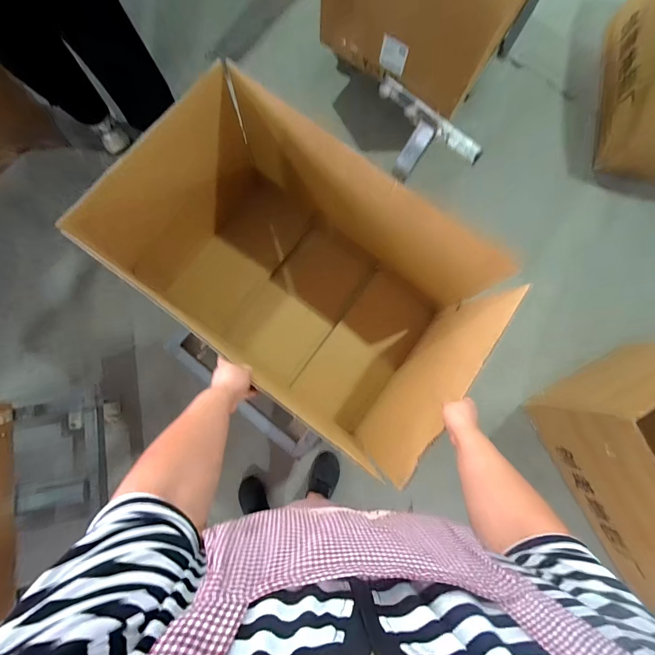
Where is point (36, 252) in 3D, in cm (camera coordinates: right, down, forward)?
(-120.7, -31.2, 131.3)

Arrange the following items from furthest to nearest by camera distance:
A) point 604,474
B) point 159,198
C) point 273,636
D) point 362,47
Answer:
point 362,47
point 604,474
point 159,198
point 273,636

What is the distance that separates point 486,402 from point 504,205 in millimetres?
1168

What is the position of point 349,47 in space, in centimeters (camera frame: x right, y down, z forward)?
(9.1, -112.9, 127.8)

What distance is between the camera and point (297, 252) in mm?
1174

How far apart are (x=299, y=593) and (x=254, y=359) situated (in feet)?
2.87

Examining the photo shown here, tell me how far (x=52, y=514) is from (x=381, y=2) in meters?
2.08

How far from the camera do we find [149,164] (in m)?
0.77

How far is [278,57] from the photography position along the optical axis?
151.3 cm

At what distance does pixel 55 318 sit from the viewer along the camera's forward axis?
130.7 centimetres

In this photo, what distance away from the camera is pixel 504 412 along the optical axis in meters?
1.34

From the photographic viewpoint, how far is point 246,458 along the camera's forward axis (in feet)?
3.92

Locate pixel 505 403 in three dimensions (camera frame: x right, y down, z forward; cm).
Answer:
(75.7, 32.5, 134.6)

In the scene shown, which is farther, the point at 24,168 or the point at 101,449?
the point at 24,168

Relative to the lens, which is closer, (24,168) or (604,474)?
(604,474)

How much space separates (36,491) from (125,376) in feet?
1.48

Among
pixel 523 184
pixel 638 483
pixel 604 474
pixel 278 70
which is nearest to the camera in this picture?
pixel 638 483

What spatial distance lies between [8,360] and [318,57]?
1.85 meters

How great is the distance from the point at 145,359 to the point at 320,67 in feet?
5.07

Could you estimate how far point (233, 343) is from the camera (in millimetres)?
1035

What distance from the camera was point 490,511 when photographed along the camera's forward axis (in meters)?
0.44

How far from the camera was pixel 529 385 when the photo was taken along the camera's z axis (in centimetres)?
129.7

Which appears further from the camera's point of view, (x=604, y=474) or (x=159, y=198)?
(x=604, y=474)
